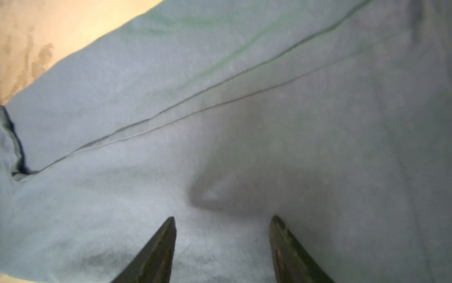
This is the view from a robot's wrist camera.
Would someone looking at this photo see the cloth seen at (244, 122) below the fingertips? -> No
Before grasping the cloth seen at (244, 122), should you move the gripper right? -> Yes
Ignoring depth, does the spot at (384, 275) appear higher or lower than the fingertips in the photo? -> Lower
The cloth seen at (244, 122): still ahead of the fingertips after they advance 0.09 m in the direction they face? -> No
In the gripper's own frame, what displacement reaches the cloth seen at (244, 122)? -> 0.015 m right, 0.050 m up, 0.035 m forward
